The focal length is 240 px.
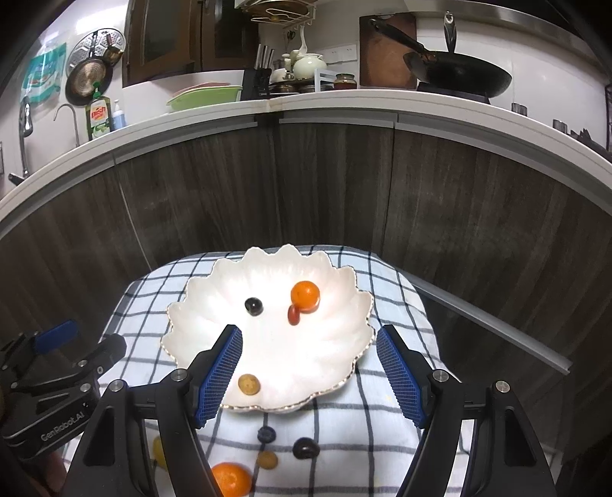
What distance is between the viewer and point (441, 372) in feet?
0.240

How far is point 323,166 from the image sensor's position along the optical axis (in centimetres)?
54.3

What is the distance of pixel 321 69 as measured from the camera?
77.3 cm

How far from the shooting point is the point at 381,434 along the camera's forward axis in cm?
20.5

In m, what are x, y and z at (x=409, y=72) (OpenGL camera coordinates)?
(0.395, 0.758, -0.638)

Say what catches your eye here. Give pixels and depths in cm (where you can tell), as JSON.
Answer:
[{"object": "red grape tomato", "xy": [293, 315], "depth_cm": 34.1}, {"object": "mandarin", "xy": [230, 479]}, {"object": "checked cloth", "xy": [344, 432], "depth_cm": 21.4}, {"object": "dark grape", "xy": [306, 448], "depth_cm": 18.7}, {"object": "metal rail", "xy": [493, 325], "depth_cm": 38.1}, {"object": "small yellow fruit", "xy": [267, 459], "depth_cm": 17.7}]

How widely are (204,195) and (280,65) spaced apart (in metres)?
0.868

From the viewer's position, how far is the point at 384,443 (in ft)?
0.639

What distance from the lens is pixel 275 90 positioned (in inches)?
36.72

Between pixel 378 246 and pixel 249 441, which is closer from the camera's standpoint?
pixel 249 441

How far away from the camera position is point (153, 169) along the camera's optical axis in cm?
42.8

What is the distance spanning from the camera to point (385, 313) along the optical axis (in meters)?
0.356

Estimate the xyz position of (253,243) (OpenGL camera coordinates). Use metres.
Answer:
(-0.179, 0.066, -0.748)

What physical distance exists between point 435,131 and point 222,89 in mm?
752

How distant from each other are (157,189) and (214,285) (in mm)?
304

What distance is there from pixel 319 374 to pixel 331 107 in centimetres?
49.6

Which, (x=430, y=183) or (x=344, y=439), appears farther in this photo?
(x=430, y=183)

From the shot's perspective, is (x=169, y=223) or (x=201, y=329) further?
(x=169, y=223)
